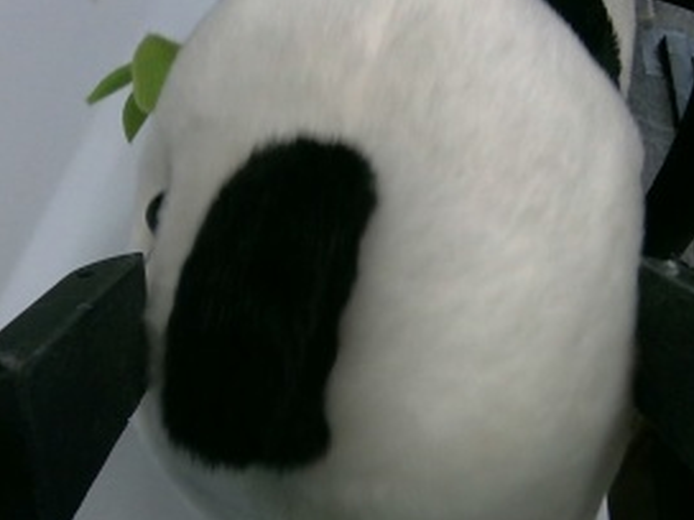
Q1. In the actual world, the spot at (x=406, y=490) is how far from the spot at (x=687, y=39)? Report lengths in m.
A1. 1.64

Q2. Give me the depth of the spot at (x=70, y=442). Report lengths in m.
A2. 0.07

Q3. The spot at (x=358, y=128) from the spot at (x=70, y=442), distance? Report lengths in m.
A3. 0.06

Q4. So how far away from us is the spot at (x=422, y=115) in this picture? Report lengths in m.
A4. 0.08

Q5. Give me the depth of the spot at (x=358, y=128). Report lengths in m.
A5. 0.08

Q6. How far is the spot at (x=534, y=393) from where the picture was taken? Report lengths in m.
A6. 0.08

Q7. From where the camera sits, does the spot at (x=687, y=39) lie nearer than the spot at (x=406, y=490)?
A7. no

